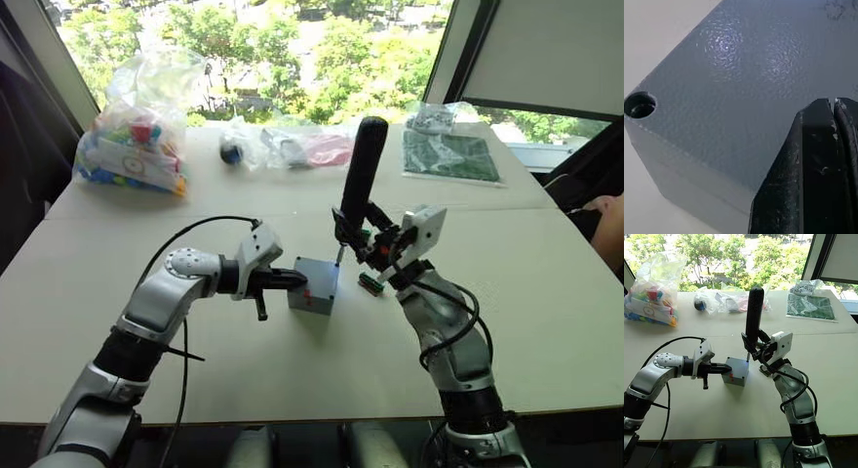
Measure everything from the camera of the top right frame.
[request] I'm trying to figure out if pixel column 828, row 95 or pixel column 789, row 150 is closer to the camera. Which?
[reply] pixel column 789, row 150
[request] I'm trying to figure out if pixel column 649, row 222 or the lid at column 802, row 57 is closer to the camera. Which?
[reply] the lid at column 802, row 57
[request] I'm trying to figure out if pixel column 758, row 10 or pixel column 726, row 160 is closer to the camera. Which?
[reply] pixel column 726, row 160
[request] If I'm looking through this camera, how far away is pixel column 751, row 121? (in cm)
[reply] 10.6 cm
[request] For this image, determine the depth of pixel column 764, row 119. (in cm)
[reply] 10.6 cm
[request] Please determine how far apart the lid at column 802, row 57 and pixel column 751, row 121 are. (in cm)
[reply] 2.5 cm
[request] What's the as-the-crow-flies distance from pixel column 828, row 95 to pixel column 789, row 150? (in cm)
[reply] 3.4 cm
[request] What's the distance between pixel column 649, row 222 and pixel column 764, row 119? (in cm)
[reply] 6.9 cm
